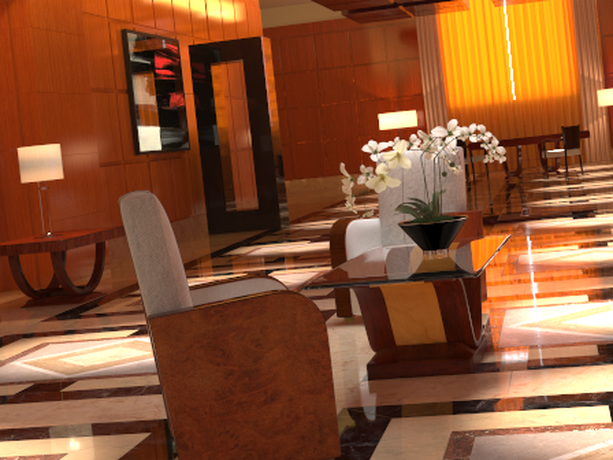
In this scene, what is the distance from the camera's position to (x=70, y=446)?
474cm

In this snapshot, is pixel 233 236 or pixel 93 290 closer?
pixel 93 290

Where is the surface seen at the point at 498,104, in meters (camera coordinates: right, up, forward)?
(4.20, 2.74, 26.36)

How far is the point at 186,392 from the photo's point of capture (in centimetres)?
389

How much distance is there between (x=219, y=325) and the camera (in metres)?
3.89

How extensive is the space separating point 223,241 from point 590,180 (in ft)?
24.0

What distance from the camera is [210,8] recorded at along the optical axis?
1756cm

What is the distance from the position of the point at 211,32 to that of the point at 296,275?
27.5 ft

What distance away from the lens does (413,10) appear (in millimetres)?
22156

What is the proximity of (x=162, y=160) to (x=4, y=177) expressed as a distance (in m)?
3.83

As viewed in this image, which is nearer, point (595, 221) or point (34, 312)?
point (34, 312)

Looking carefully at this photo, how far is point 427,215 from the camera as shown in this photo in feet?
18.3

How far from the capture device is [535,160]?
86.1 feet

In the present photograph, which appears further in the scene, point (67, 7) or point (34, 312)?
point (67, 7)

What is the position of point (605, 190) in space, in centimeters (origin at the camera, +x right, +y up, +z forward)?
(401, 53, 1624)

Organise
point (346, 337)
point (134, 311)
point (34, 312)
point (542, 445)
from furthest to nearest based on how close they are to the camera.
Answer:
1. point (34, 312)
2. point (134, 311)
3. point (346, 337)
4. point (542, 445)

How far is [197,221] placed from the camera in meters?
16.2

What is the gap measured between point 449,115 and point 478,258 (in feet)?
70.6

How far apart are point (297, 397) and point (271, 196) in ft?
38.7

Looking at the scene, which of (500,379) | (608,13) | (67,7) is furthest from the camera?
(608,13)

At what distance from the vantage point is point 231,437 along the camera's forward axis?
3.92 metres

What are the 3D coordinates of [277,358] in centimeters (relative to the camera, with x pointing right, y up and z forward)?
(-9, -41, 393)

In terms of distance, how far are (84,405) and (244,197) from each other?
42.9 feet
